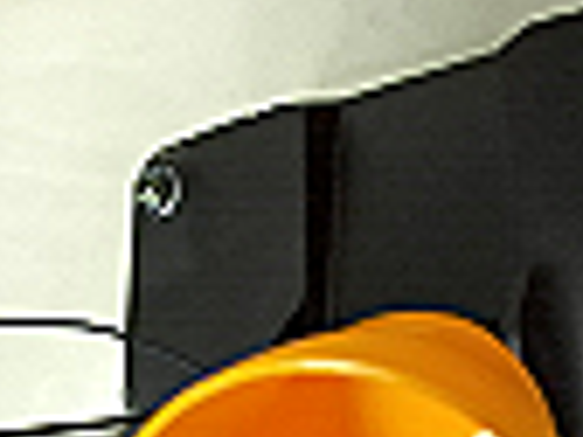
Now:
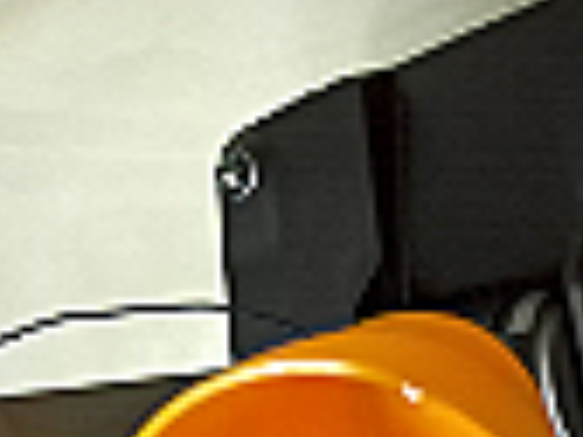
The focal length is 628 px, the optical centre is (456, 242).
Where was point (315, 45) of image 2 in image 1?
[259, 77]
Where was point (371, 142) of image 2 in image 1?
[308, 173]
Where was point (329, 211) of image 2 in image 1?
[254, 242]
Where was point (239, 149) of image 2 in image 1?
[163, 163]
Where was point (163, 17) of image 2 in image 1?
[98, 30]
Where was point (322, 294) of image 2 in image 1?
[235, 331]
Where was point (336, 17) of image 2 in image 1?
[284, 52]
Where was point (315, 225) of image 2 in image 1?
[237, 255]
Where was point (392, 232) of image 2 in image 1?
[319, 270]
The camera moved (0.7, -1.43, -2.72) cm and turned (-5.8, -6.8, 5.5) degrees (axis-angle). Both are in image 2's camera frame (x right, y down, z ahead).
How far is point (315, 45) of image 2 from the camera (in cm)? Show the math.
Match in image 1: (259, 77)
Lens distortion: small
Without the rotation = (259, 77) rotated by (5.8, 6.8, -5.5) degrees = (316, 30)
Disparity in y = 30 − 45 = -15 px
Pixels from centre = 30 − 242 = -212 px
Depth = (focal length × move down − pixels from centre × move ahead) / disparity = (628 × (-1.43) − (-212) × (-2.72)) / (-15) = (-898.04 − 576.64) / (-15) = -1474.68 / (-15) = 98.3 cm
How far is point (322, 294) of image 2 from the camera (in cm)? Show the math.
Match in image 1: (235, 331)
Lens distortion: small
Without the rotation = (235, 331) rotated by (5.8, 6.8, -5.5) degrees = (324, 281)
Disparity in y = 281 − 294 = -13 px
Pixels from centre = 281 − 242 = 39 px
Depth = (focal length × move down − pixels from centre × move ahead) / disparity = (628 × (-1.43) − 39 × (-2.72)) / (-13) = (-898.04 − (-106.08)) / (-13) = -791.96 / (-13) = 60.9 cm
